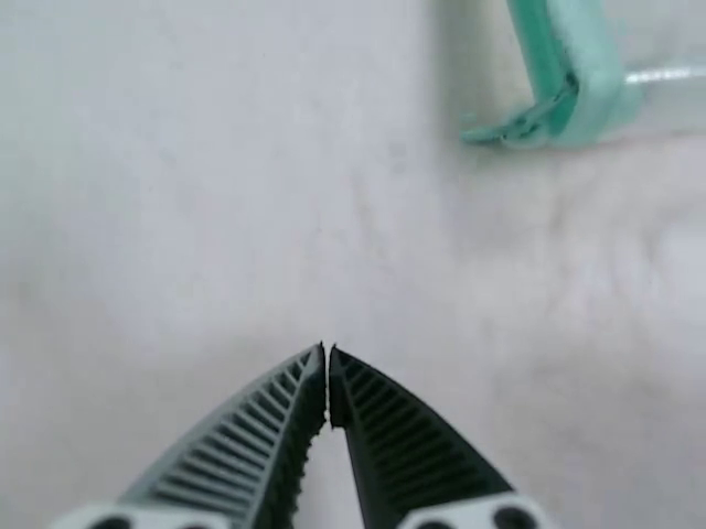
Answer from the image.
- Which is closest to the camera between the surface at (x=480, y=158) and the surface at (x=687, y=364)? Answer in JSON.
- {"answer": "surface at (x=687, y=364)"}
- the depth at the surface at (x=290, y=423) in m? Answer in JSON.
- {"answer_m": 0.103}
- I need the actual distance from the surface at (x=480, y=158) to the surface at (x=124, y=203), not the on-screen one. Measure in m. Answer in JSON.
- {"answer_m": 0.140}
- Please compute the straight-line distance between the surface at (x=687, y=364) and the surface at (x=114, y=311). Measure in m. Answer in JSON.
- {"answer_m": 0.200}
